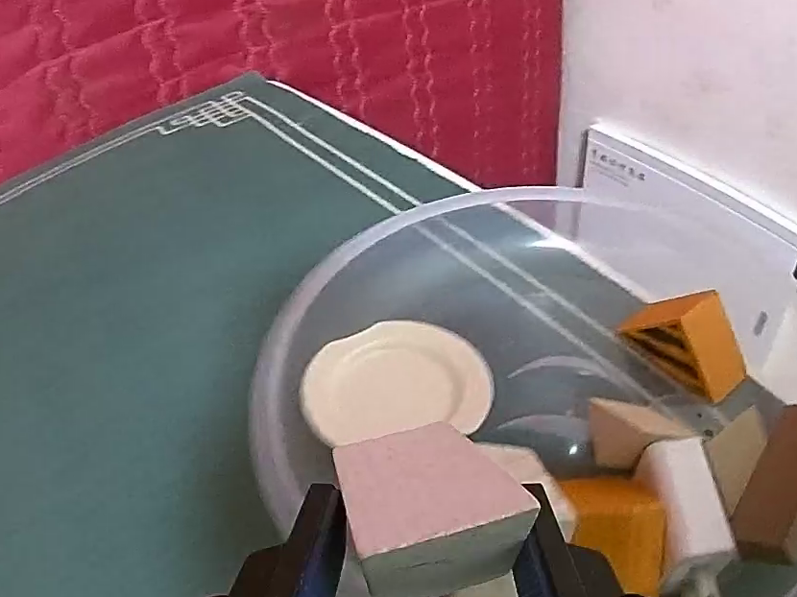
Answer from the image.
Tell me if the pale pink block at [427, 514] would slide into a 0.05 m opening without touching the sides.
Yes.

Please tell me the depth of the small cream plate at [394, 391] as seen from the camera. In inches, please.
8.2 in.

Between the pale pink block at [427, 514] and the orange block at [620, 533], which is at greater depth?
The orange block.

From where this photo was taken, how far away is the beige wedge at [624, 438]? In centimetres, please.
19.0 cm.

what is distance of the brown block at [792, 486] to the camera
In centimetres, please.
16.4 cm.

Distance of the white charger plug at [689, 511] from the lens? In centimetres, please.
16.0 cm.

